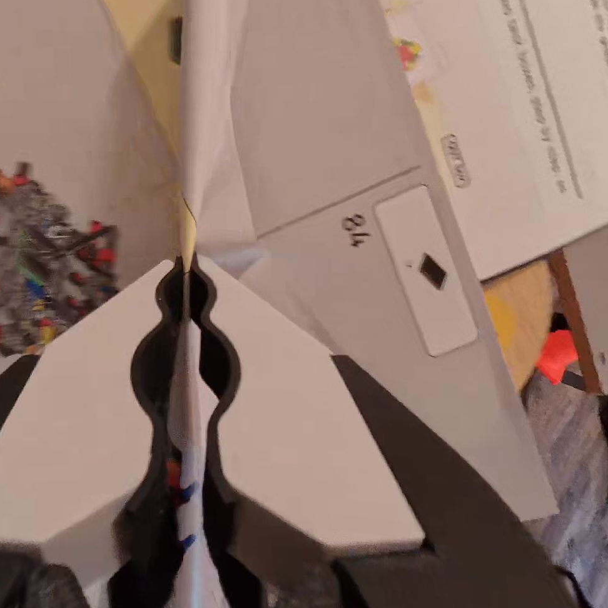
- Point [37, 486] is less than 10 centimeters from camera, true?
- Yes
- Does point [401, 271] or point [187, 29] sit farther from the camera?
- Point [401, 271]
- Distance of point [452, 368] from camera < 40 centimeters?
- Yes
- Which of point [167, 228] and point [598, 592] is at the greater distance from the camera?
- Point [598, 592]
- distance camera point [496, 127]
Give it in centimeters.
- Roughly 17.3 centimeters
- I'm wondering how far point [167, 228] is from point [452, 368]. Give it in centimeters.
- Roughly 10.4 centimeters
